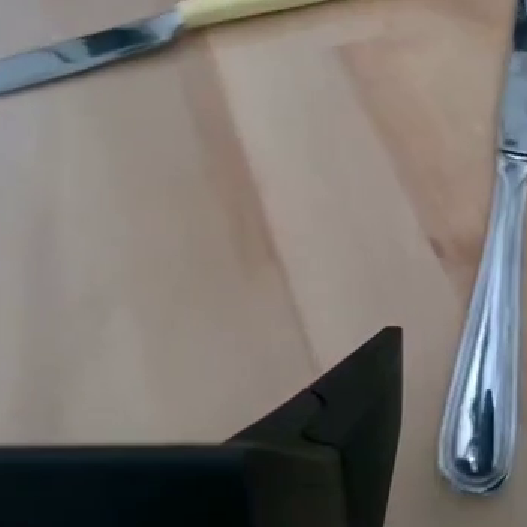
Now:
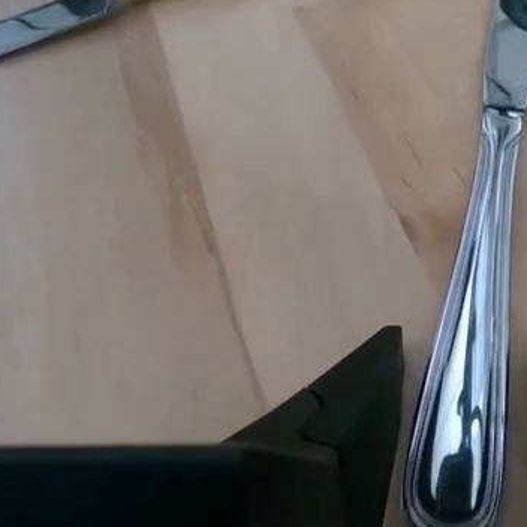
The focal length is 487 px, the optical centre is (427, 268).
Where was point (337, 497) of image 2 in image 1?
on the gripper
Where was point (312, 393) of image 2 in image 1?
on the gripper
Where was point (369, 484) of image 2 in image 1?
on the gripper
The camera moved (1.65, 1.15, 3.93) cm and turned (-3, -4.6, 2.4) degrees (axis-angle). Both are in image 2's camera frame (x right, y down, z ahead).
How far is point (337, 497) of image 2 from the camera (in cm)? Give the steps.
In image 1: it moves with the camera, so can't triangulate
Depth ≈ 5.7 cm
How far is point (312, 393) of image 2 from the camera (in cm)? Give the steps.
In image 1: it moves with the camera, so can't triangulate
Depth ≈ 7.3 cm
